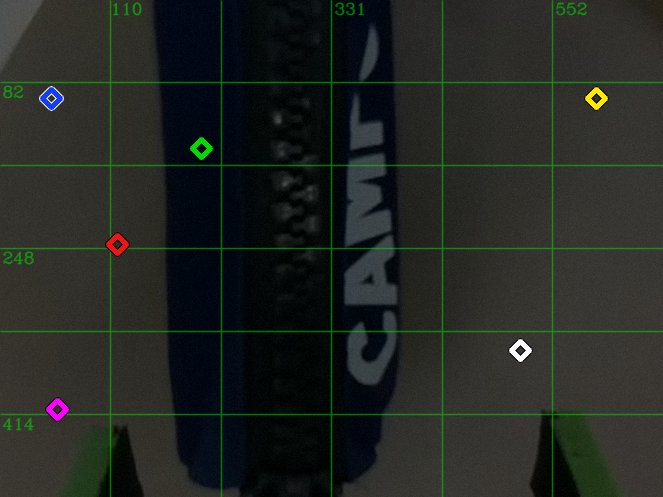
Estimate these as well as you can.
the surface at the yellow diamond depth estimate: 264mm
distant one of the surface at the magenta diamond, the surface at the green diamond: The surface at the magenta diamond
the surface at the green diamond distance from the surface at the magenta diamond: 142mm
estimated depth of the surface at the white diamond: 287mm
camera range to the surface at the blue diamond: 258mm
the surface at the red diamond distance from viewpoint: 272mm
